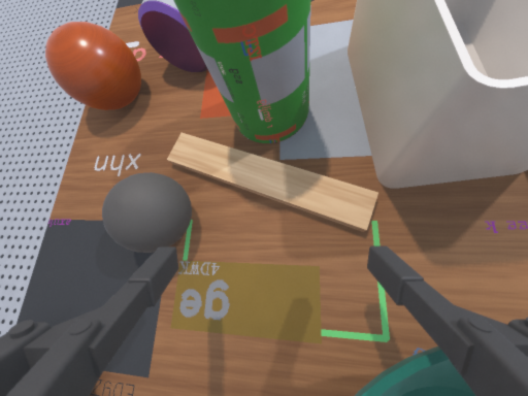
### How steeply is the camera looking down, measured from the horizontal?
70 deg

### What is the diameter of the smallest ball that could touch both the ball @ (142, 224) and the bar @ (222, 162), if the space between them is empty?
2.1 cm

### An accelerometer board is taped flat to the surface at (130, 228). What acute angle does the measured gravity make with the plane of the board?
54 deg

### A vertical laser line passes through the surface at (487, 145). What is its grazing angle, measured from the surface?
0 deg

